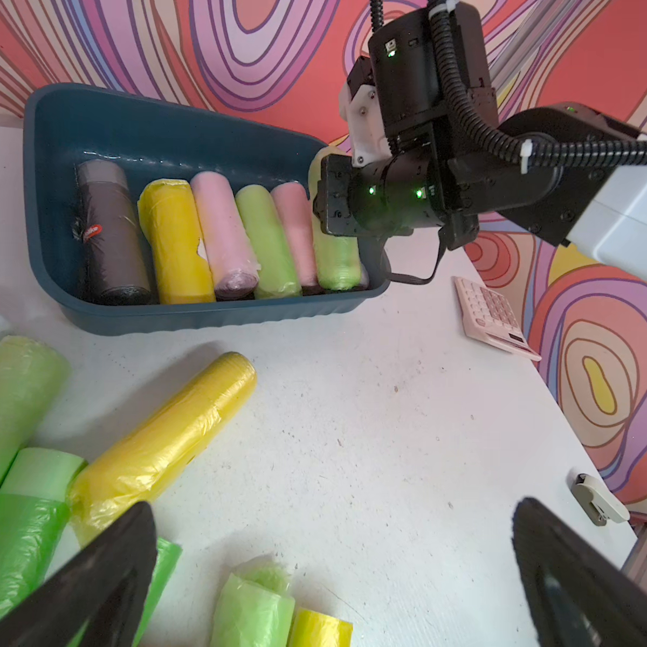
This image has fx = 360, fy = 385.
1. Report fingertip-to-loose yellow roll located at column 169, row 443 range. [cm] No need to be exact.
around 21 cm
